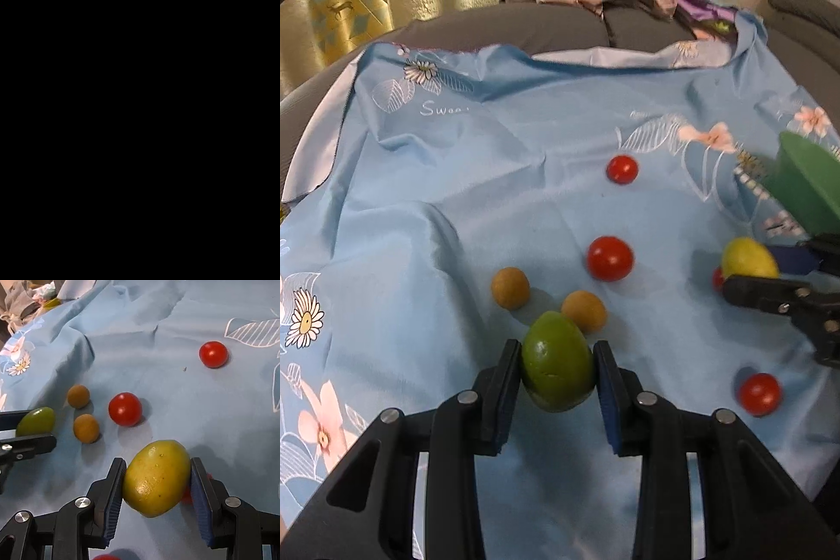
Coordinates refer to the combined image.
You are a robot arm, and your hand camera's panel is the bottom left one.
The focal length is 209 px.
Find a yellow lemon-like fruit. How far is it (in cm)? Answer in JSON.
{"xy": [157, 479], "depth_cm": 9.7}
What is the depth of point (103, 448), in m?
0.19
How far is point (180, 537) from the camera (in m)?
0.12
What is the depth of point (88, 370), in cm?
26.6
